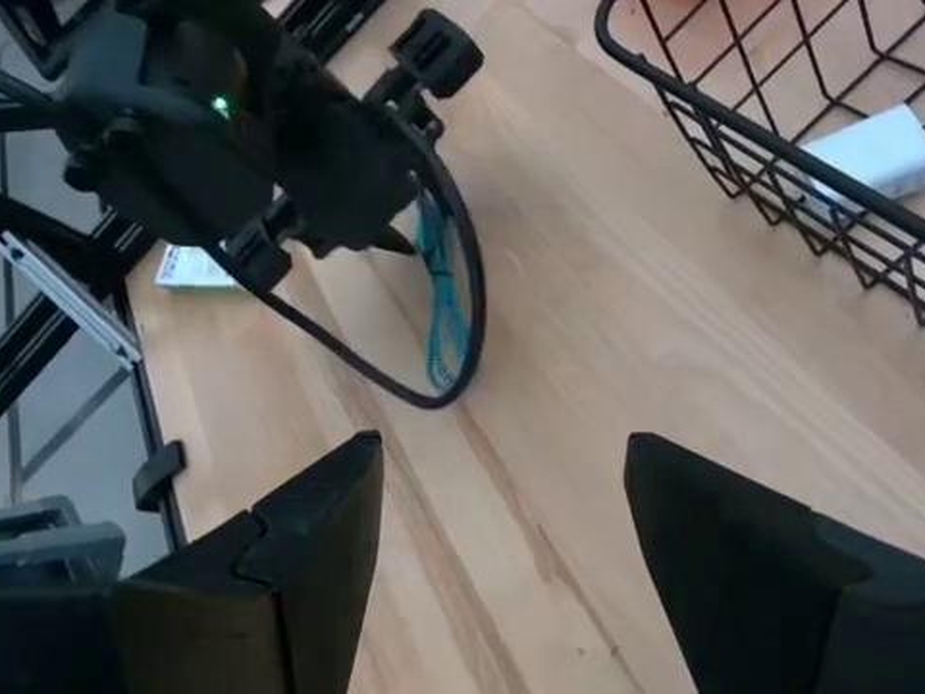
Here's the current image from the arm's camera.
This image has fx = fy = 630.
<question>Which way is the white charger plug near x=877, y=149, left or right of the gripper jaws?
(1) right (2) left</question>
<answer>(1) right</answer>
<question>I need the approach-axis distance from the fingertips to the white charger plug near x=877, y=149.
(1) 11.0 cm (2) 17.5 cm</question>
<answer>(2) 17.5 cm</answer>
<question>How much do I need to move up or down, in my own frame, to center the gripper on the white charger plug near x=877, y=149?
(1) down 4.4 cm (2) up 4.4 cm</question>
<answer>(2) up 4.4 cm</answer>
